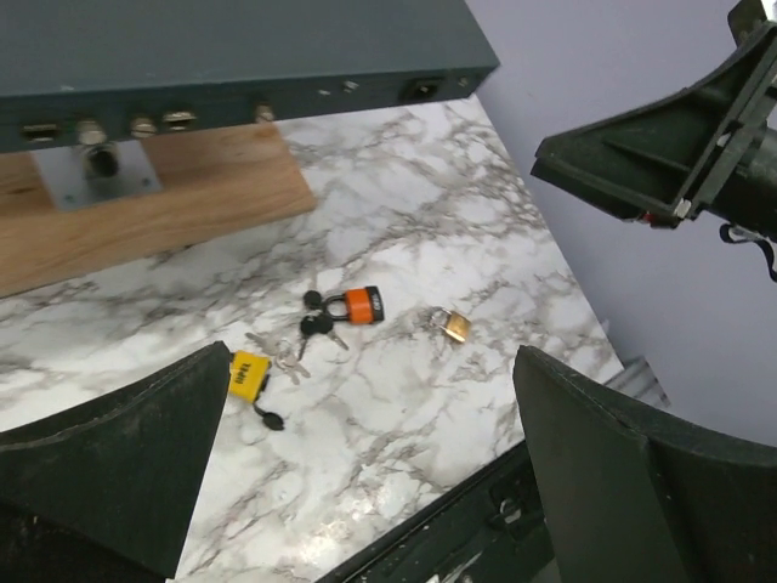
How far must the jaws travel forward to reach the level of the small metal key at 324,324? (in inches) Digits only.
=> 10.0
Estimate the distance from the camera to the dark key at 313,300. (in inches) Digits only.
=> 22.3
